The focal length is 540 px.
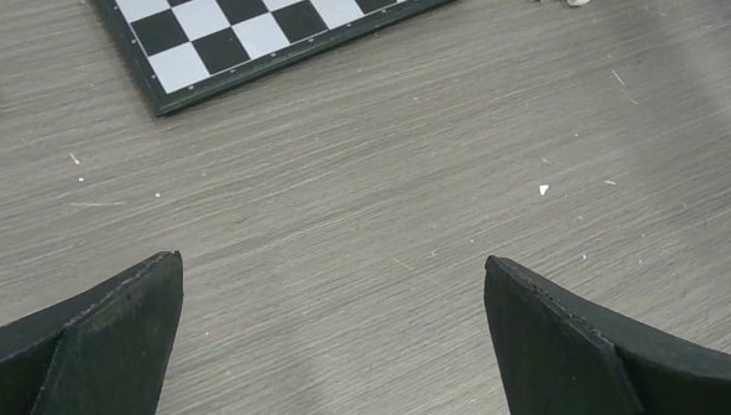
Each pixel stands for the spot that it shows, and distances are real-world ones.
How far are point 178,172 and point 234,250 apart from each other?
73 millimetres

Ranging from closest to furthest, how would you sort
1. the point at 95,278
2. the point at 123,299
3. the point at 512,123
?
1. the point at 123,299
2. the point at 95,278
3. the point at 512,123

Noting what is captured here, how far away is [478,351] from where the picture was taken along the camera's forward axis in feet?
1.28

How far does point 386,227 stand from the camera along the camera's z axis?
1.343 feet

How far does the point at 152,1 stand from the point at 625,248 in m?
0.43

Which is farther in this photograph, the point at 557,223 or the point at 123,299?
the point at 557,223

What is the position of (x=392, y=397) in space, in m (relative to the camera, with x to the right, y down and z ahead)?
(0.018, 0.129, 0.367)

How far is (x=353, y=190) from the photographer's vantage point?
41.5 centimetres

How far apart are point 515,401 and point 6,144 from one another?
39.4 centimetres

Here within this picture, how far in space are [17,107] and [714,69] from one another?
2.061ft

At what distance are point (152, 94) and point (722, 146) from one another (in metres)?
0.50

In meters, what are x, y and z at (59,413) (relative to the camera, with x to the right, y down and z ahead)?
(-0.049, 0.033, 0.083)

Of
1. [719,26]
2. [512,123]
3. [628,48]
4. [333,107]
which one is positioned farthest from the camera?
[719,26]

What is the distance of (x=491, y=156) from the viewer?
0.45 metres

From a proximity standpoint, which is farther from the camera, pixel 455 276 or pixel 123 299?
pixel 455 276

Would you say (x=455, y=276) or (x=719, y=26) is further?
(x=719, y=26)

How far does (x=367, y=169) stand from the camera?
1.391 ft

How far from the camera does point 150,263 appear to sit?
12.9 centimetres

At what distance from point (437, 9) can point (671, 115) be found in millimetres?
240

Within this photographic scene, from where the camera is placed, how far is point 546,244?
43.2 cm

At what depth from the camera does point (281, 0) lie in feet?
1.44

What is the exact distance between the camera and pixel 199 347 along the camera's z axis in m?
0.35

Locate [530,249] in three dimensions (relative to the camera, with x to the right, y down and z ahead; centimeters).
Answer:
(12.9, 3.3, 42.8)
